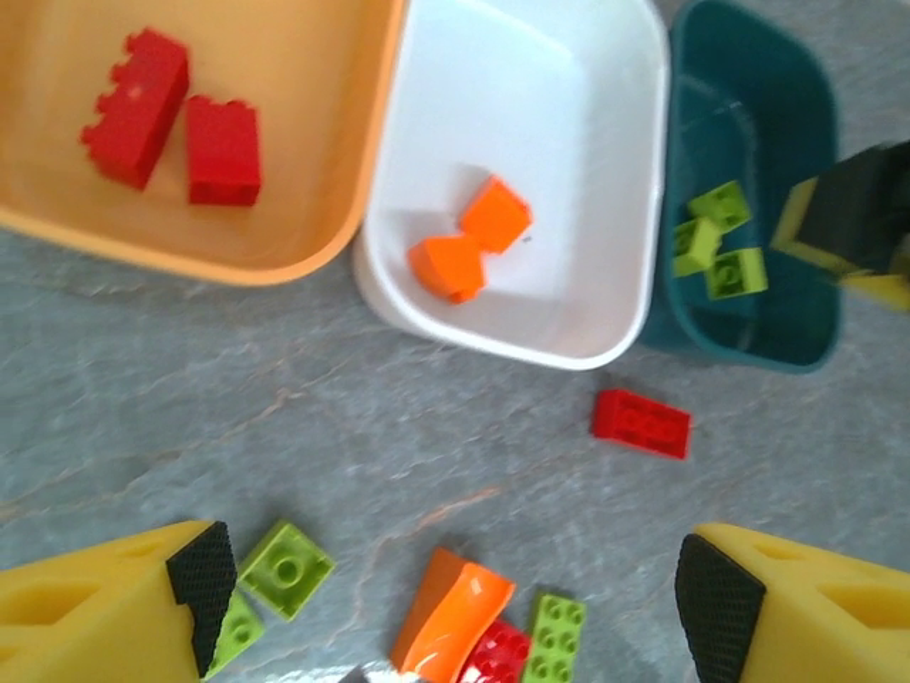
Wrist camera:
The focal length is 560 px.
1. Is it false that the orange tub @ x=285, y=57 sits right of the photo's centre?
Yes
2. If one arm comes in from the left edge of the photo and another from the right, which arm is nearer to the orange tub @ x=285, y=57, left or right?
Left
